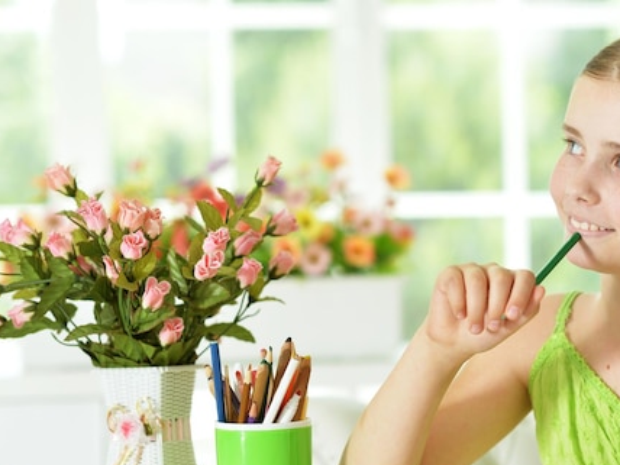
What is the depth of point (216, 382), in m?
1.96
